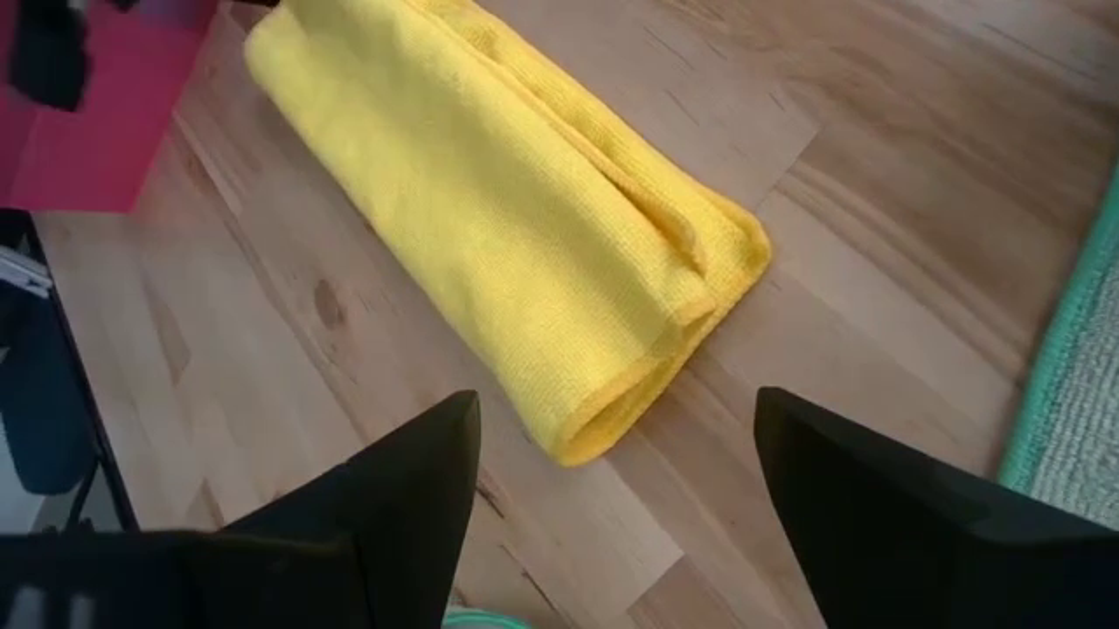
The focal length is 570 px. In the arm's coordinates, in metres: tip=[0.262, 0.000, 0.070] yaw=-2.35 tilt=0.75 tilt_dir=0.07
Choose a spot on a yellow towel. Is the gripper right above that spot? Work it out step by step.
Yellow towel: at (581, 259)
Where the gripper would land: (753, 400)
Offset right in the picture ≈ -0.046 m
Offset up in the picture ≈ 0.044 m
Picture right, in the arm's axes = (cos(yaw), sin(yaw)) = (cos(-2.35), sin(-2.35)) = (-0.703, -0.711)
Picture up, in the arm's axes = (-sin(yaw), cos(yaw)) = (0.711, -0.703)
Move = offset right × picture right + offset up × picture up = -0.046 × (-0.703, -0.711) + 0.044 × (0.711, -0.703) = (0.064, 0.002) m
Target = tip + move = (0.262, 0.000) + (0.064, 0.002) = (0.326, 0.002) m
Distance to move = √(0.064² + 0.002²) = 0.064 m
Lined up (within 0.02 m)? 0.064 ≥ 0.02, so no
